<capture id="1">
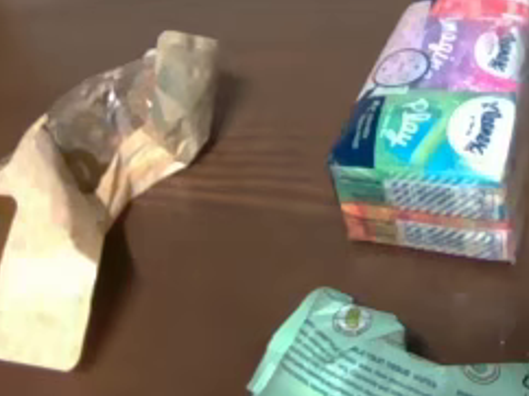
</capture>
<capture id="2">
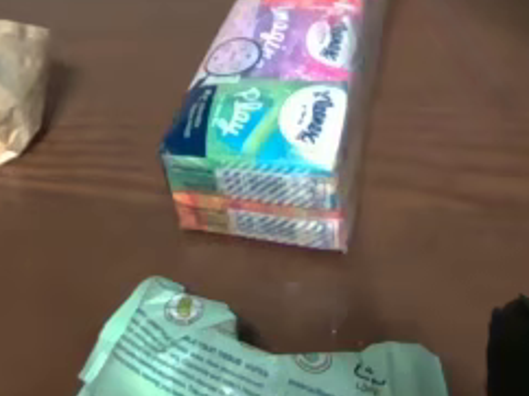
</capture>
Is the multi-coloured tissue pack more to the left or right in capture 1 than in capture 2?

Right

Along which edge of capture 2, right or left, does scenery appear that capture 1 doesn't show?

Right

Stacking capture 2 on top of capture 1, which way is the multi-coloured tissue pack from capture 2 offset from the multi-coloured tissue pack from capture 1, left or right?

Left

